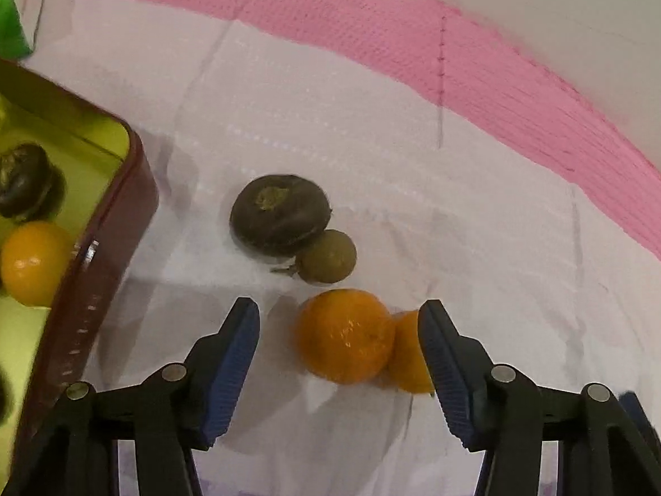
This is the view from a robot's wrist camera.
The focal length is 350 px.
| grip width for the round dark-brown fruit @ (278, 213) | 3.6 centimeters |
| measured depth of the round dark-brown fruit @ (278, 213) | 12.6 centimeters |
